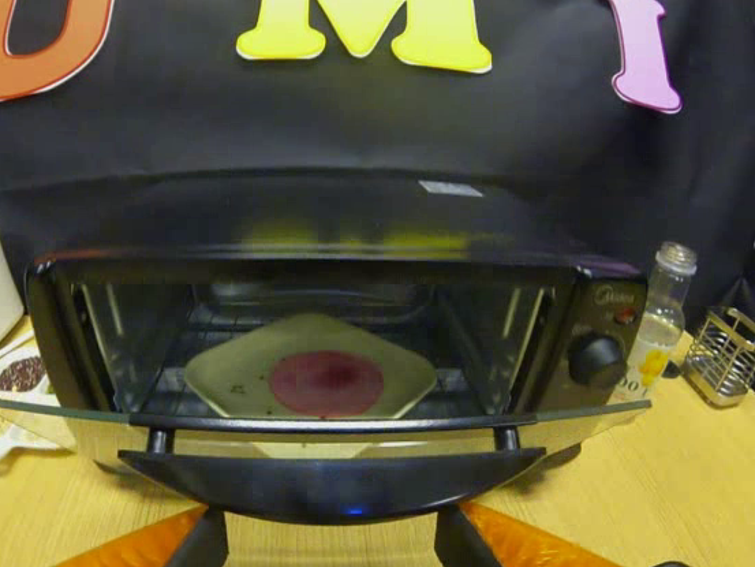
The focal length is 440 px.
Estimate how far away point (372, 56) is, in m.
0.43
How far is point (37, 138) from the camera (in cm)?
40.2
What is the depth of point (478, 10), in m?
0.41
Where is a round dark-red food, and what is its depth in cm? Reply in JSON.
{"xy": [324, 383], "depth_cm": 28.5}
